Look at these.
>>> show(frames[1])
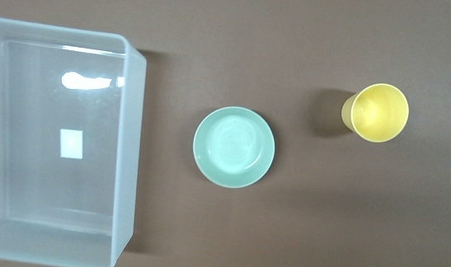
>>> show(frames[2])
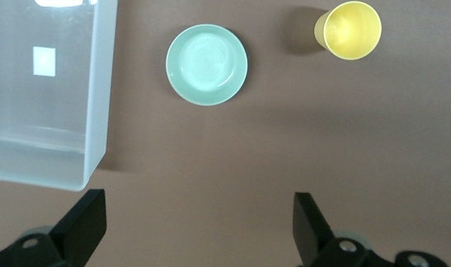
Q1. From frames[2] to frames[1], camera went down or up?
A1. up

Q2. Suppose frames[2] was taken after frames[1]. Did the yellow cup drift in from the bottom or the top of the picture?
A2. the bottom

